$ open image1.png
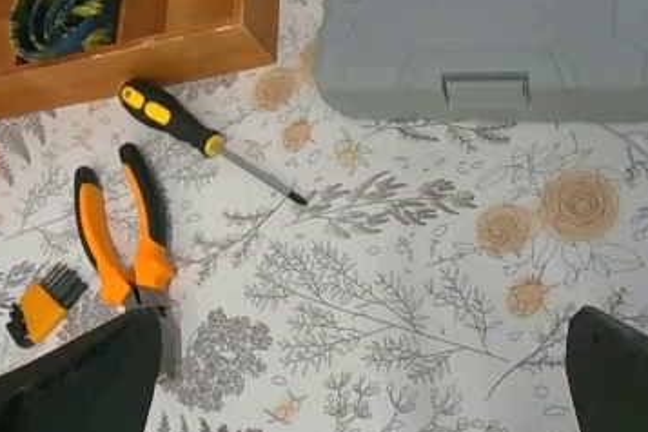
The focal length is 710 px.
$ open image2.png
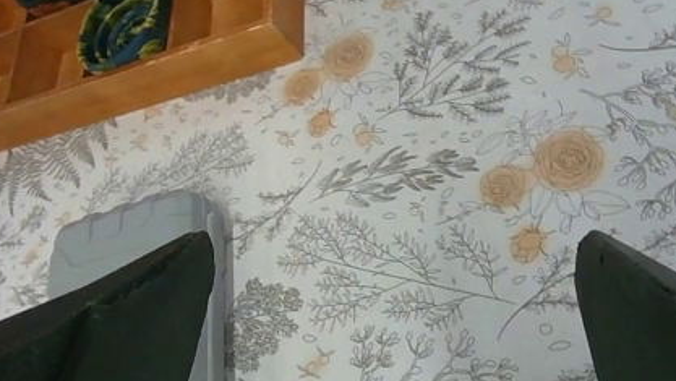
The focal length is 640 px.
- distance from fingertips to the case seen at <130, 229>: 12.3 inches.
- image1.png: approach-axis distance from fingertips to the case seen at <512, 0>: 9.6 inches.
